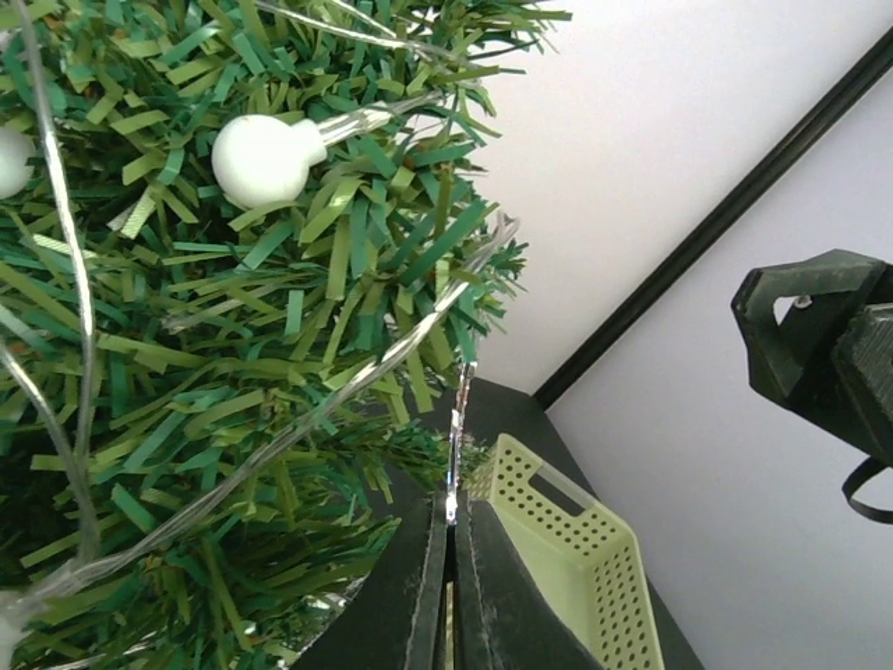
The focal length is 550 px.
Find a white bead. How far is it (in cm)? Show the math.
Location: (17, 147)
Endpoints: (17, 131), (17, 193)
Size in pixels = 193 - 131 = 62 px
True size ≈ 1.0 cm
Distance from the camera = focal length · true size / size in pixels = 550 · 1.0 / 62 = 8.9 cm
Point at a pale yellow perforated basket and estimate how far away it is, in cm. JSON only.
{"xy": [581, 559], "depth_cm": 67.5}
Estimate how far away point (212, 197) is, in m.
0.09
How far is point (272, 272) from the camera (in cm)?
8.9
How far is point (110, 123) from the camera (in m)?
0.09
